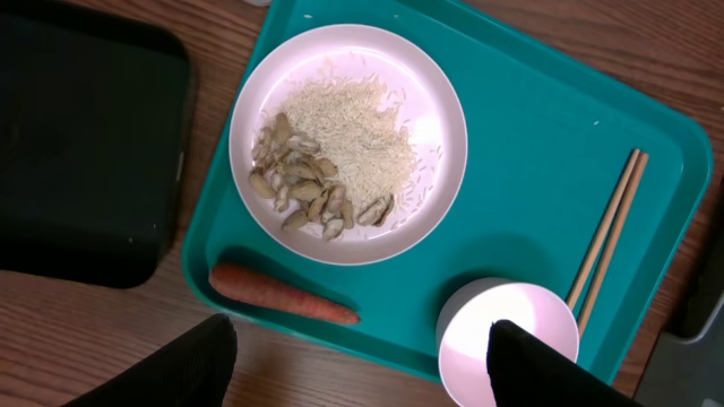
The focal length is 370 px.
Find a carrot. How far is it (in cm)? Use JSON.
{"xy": [242, 284], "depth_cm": 28.7}
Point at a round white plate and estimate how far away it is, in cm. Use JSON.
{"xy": [353, 51], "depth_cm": 29.0}
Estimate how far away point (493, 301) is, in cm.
33.6
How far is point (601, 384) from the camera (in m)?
0.06
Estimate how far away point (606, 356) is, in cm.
35.4
